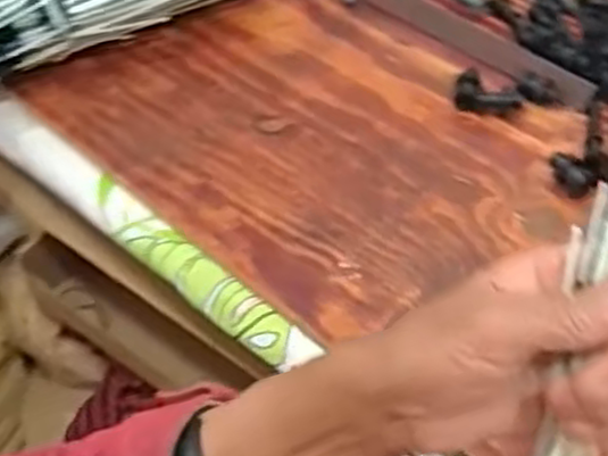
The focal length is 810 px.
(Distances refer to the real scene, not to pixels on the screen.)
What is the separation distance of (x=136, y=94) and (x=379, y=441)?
512 mm

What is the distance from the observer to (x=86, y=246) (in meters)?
0.777

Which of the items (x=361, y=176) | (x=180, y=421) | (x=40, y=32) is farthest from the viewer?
(x=40, y=32)

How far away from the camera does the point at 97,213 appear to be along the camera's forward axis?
728mm

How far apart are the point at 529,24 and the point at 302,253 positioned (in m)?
0.320

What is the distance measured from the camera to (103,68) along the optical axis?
81.2 cm

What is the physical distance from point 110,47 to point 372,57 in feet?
0.814

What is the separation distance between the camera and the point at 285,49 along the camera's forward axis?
2.595 ft

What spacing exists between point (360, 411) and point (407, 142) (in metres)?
0.375

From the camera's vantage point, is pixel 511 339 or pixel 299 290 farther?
pixel 299 290

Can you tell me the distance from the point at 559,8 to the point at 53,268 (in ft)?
1.951

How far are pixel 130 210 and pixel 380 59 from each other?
0.264 meters

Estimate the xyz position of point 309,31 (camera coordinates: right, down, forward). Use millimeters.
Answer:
(9, -193, 812)

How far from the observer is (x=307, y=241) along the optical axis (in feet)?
2.059

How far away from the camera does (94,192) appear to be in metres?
0.737

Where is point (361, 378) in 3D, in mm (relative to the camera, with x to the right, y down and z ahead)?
(25, 62, 336)

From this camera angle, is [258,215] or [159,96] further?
[159,96]

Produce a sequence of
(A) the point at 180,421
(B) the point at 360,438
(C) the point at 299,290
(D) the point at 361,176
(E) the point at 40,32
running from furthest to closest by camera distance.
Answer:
(E) the point at 40,32 → (D) the point at 361,176 → (C) the point at 299,290 → (A) the point at 180,421 → (B) the point at 360,438

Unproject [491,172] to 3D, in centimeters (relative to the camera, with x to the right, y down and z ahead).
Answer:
(15.5, -4.6, 65.4)

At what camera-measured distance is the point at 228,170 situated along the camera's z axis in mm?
692

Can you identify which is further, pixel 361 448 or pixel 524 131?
pixel 524 131

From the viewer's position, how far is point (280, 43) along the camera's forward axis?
0.798 m

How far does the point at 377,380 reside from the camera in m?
0.330
